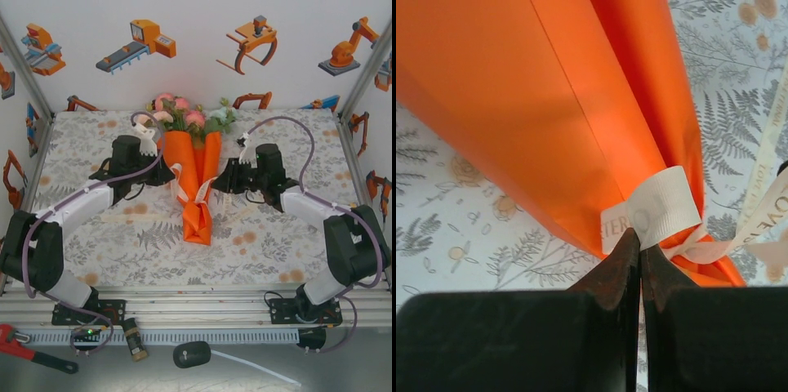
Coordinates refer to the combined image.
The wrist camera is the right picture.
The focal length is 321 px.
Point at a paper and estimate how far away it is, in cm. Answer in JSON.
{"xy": [543, 107], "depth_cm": 17.5}
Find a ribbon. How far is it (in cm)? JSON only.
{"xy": [660, 205], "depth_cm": 12.1}
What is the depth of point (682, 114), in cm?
24.4
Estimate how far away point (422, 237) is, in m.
0.221
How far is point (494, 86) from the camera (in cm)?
16.5
